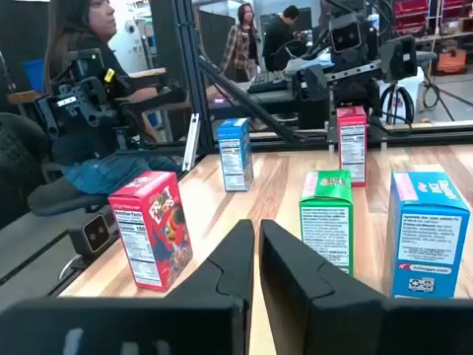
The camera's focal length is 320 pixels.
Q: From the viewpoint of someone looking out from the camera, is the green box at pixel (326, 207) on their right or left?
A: Right.
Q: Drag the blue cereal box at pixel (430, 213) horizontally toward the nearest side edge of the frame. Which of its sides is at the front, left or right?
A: Right.
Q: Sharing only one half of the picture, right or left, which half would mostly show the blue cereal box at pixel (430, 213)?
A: Right.
